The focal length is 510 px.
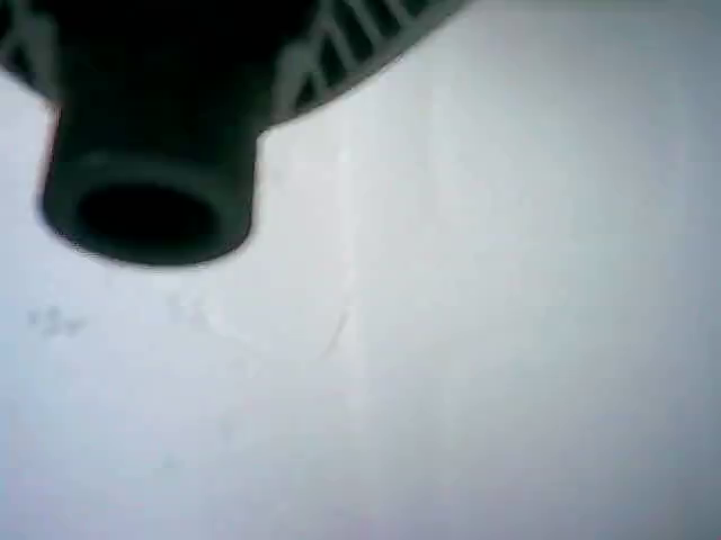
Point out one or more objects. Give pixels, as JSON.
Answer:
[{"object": "black sleeve", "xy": [147, 191]}]

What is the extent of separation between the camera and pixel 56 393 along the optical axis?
0.24 metres

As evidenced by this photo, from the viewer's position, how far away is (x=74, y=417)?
244mm

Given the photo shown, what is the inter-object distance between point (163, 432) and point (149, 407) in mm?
14

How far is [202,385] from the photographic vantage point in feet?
0.81

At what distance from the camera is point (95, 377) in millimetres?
242

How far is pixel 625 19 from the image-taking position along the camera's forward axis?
0.747 feet

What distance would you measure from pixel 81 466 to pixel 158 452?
37 millimetres

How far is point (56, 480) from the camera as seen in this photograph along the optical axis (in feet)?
0.82

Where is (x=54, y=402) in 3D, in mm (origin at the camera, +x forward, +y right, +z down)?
(242, -151, 63)

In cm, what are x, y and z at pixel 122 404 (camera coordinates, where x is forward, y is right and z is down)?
(24.5, -12.0, 6.4)

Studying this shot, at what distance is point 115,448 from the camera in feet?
0.81

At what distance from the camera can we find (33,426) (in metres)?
0.24
